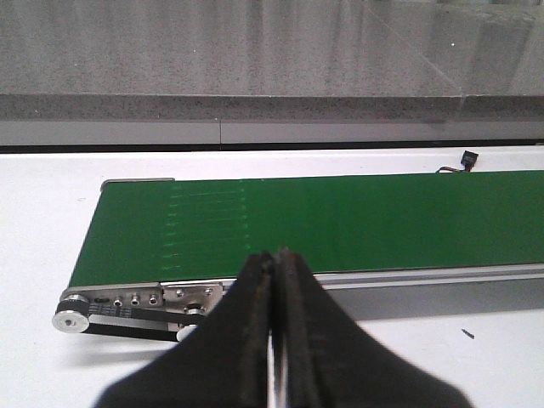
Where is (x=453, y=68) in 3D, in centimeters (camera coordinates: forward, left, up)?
(74.6, -32.1, 20.8)

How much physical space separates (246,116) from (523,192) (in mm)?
376

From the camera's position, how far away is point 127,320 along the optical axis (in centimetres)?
35.6

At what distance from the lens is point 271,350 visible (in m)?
0.109

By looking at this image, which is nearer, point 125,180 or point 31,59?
point 125,180

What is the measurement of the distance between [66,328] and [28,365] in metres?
0.069

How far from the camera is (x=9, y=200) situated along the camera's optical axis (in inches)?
21.28

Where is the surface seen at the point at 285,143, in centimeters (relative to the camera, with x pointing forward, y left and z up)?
(68.0, -2.0, 6.9)

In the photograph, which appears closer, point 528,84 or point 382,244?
point 382,244

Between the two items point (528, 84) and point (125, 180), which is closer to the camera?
point (125, 180)

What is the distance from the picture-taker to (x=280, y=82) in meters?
0.655

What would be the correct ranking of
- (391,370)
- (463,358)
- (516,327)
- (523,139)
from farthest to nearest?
(523,139) > (516,327) > (463,358) > (391,370)

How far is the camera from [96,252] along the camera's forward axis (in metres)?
0.384

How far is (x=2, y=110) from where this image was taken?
58.8cm

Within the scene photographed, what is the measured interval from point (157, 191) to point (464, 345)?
349 millimetres

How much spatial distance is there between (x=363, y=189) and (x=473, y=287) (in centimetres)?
15.9

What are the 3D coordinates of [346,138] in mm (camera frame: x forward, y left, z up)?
(686, -121, 76)

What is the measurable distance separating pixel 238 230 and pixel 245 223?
12 mm

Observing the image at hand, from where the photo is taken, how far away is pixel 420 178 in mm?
503

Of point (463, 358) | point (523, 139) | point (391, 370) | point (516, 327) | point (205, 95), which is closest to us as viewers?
point (391, 370)

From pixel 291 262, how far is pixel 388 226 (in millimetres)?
342

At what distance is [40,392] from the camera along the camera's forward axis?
1.138ft

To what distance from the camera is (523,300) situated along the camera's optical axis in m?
0.452
